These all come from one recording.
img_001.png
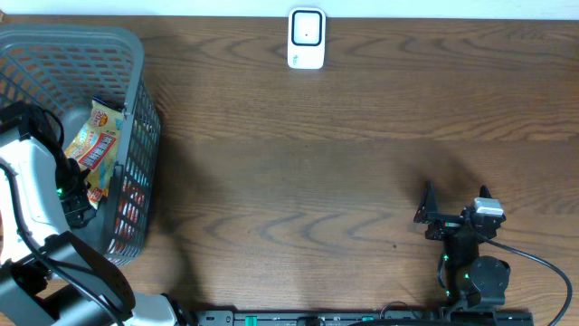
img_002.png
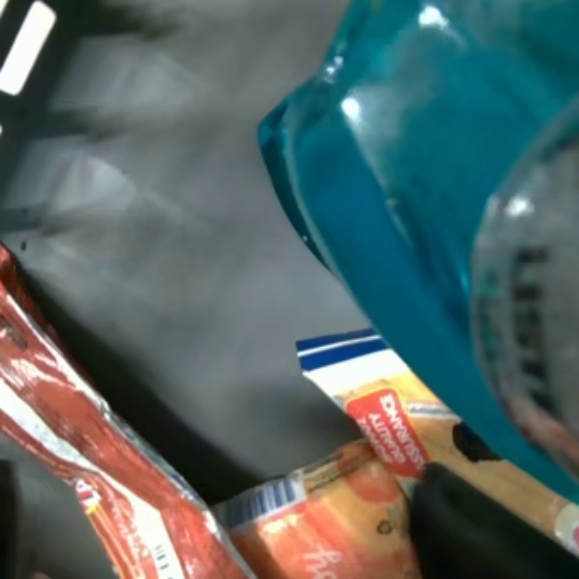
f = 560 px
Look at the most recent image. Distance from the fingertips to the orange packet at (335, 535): 95 mm.
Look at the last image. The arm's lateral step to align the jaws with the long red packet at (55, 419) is 47 mm left.
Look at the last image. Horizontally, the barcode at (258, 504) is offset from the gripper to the right.
